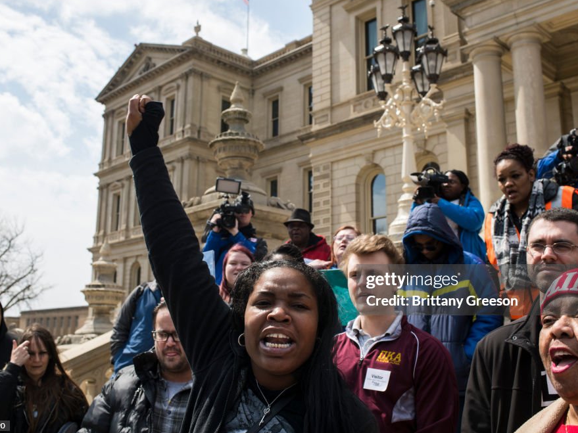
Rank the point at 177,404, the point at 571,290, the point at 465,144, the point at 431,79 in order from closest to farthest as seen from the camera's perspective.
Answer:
1. the point at 571,290
2. the point at 177,404
3. the point at 431,79
4. the point at 465,144

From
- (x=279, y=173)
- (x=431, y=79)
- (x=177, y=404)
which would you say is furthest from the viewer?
(x=279, y=173)

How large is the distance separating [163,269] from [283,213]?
24.5ft

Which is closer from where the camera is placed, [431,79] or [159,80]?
[431,79]

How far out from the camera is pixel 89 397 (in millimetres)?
7998

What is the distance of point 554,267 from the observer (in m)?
2.25

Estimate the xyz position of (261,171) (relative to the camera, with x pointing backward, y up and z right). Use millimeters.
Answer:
(-40248, 3168, -1928)

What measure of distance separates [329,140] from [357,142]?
57.8 inches

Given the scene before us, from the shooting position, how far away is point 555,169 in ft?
17.3

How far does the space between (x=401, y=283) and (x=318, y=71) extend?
70.3ft

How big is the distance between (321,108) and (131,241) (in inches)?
953

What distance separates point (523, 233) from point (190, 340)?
270cm

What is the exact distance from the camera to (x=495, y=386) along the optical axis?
99.1 inches

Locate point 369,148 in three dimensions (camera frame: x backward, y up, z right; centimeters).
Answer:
(-2117, 249, 295)

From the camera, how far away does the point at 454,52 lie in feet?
59.9

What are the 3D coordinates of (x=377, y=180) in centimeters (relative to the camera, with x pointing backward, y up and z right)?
(-2153, 135, 329)

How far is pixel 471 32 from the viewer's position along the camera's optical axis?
540 inches

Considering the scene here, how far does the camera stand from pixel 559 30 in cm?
1309

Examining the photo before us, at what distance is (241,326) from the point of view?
6.73ft

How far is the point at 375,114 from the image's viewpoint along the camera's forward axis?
2064 centimetres

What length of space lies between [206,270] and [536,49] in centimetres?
1268

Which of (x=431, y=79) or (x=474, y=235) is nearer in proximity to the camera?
(x=474, y=235)

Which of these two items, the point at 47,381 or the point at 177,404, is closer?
the point at 177,404
